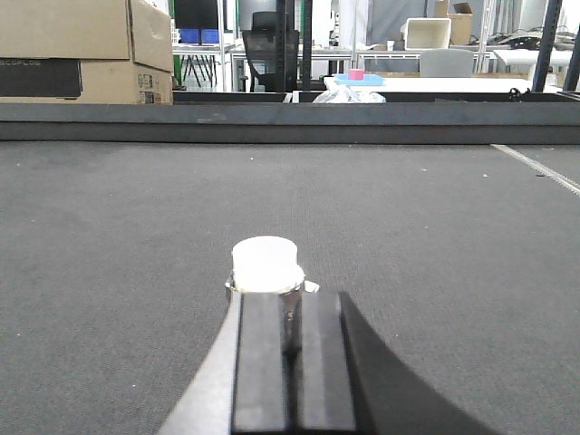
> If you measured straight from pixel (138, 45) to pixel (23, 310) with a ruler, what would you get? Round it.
I'd say 66 centimetres.
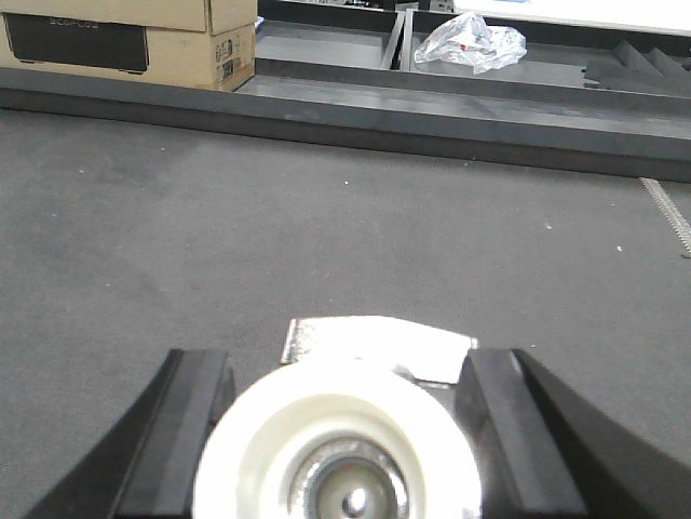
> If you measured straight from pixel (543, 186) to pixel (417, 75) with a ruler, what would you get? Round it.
I'd say 44 centimetres.
